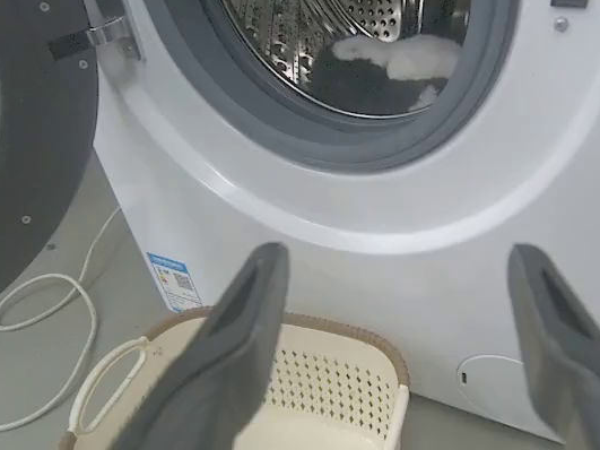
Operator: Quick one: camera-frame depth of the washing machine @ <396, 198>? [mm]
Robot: Around 495mm
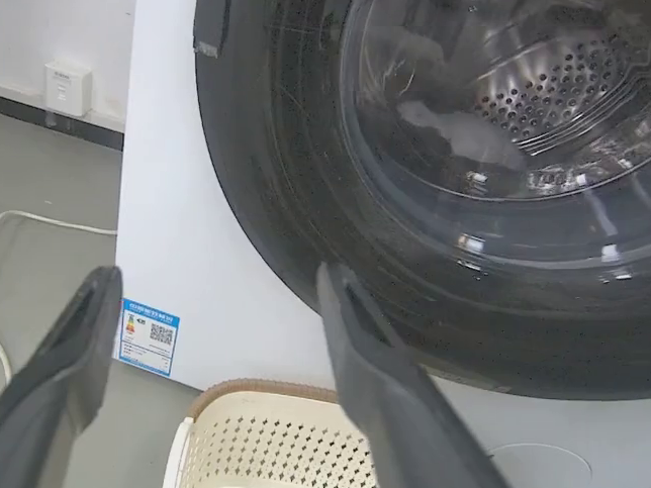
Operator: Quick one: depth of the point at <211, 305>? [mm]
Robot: Around 508mm
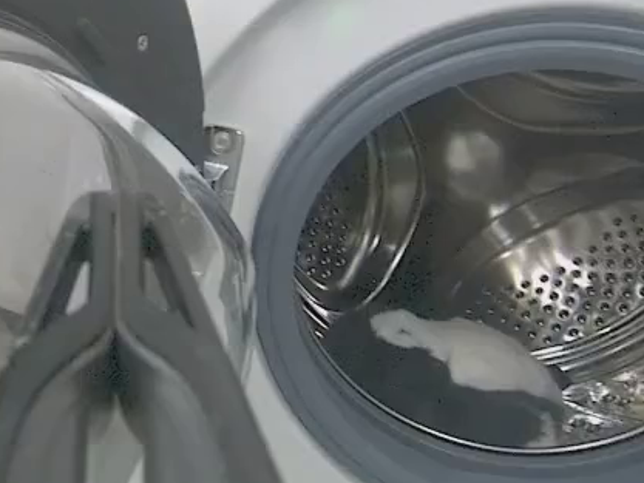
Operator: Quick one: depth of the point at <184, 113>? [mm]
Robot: Around 380mm
